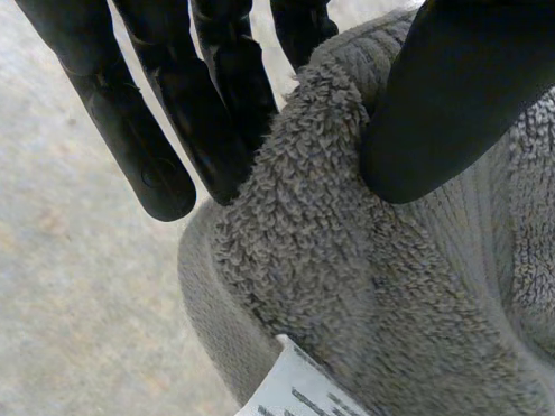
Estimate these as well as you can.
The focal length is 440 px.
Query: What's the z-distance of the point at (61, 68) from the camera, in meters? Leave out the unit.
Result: 0.616
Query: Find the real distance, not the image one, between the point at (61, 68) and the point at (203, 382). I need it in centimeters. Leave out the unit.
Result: 49.3
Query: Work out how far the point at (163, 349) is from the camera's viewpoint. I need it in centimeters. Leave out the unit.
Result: 63.3
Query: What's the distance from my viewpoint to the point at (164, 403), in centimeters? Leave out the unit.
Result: 62.9
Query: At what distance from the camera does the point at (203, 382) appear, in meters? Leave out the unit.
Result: 0.649
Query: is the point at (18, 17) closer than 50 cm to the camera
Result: no
